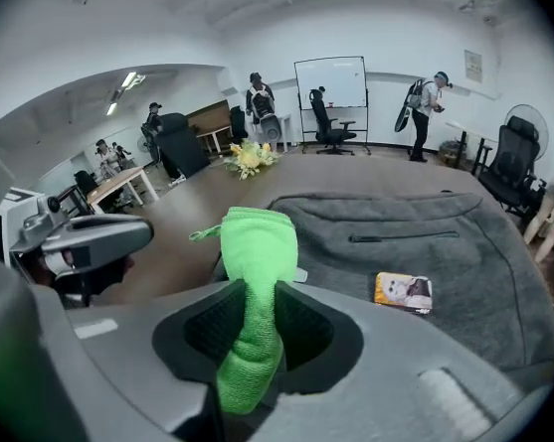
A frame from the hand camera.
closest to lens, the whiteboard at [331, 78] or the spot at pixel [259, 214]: the spot at pixel [259, 214]
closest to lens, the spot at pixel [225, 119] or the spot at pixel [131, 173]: the spot at pixel [131, 173]
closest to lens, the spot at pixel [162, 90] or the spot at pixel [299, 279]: the spot at pixel [299, 279]
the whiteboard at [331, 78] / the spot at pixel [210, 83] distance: 2.9 meters
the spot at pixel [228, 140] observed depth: 3.3 meters
